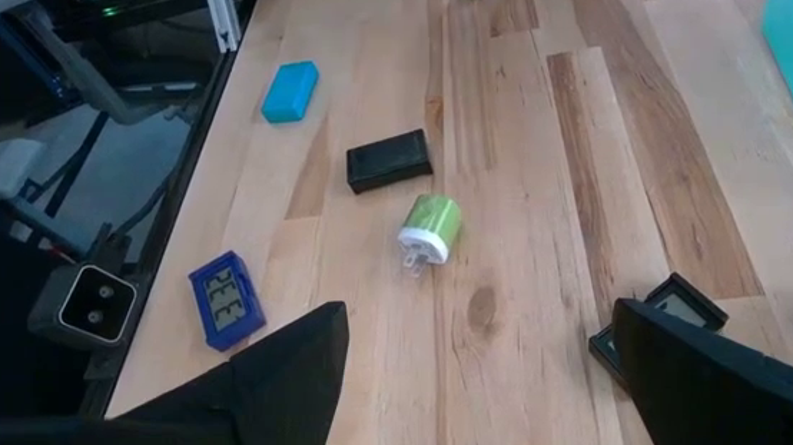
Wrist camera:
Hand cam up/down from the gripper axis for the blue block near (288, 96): up
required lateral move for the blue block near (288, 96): left
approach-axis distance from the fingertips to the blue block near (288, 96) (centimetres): 33.3
